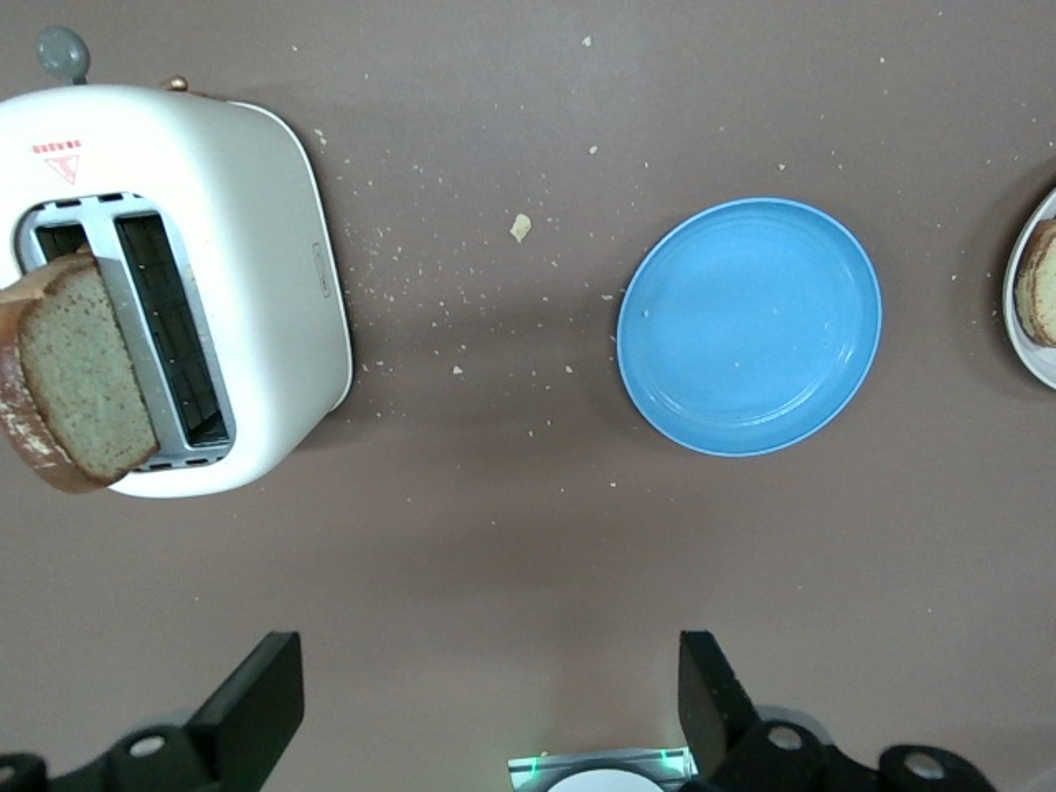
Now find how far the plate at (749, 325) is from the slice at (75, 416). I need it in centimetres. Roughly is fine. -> Roughly 44 cm
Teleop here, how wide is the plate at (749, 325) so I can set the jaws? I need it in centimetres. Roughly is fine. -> Roughly 20 cm
